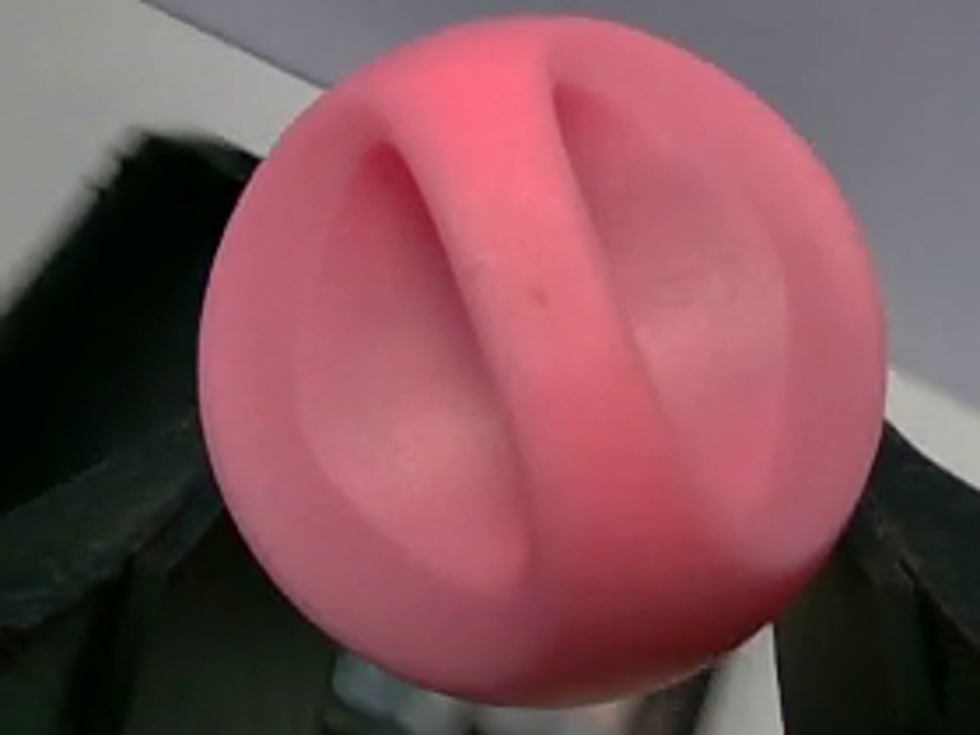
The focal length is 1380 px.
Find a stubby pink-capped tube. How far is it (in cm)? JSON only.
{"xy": [540, 362], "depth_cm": 8.4}
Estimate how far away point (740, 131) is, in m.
0.097
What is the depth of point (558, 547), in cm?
8.4
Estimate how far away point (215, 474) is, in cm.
9.8
